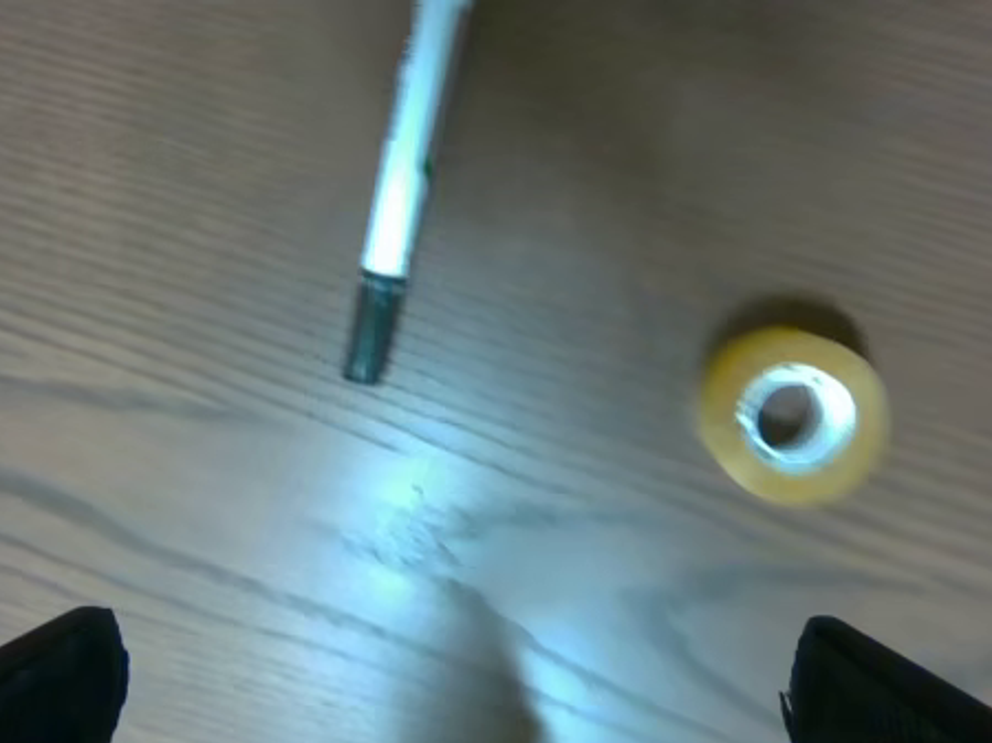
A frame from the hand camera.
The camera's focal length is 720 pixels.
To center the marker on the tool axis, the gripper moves 6mm left and 68mm up.
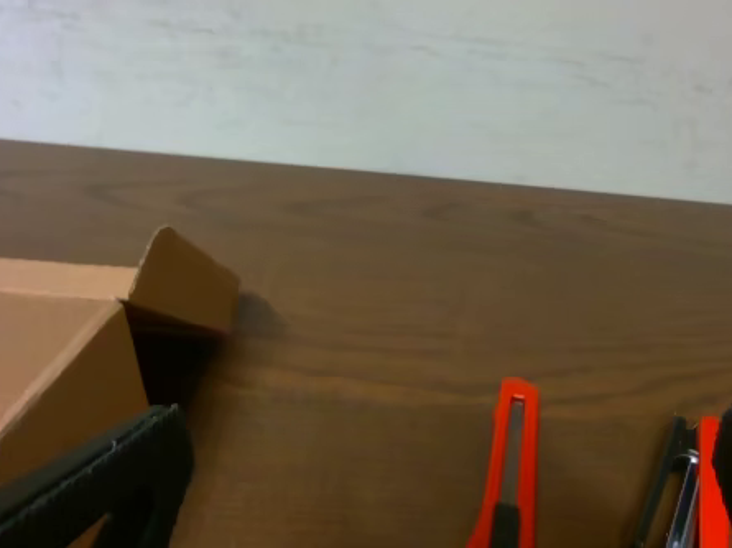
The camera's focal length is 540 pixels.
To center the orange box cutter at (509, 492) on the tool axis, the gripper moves 33mm right and 157mm down.
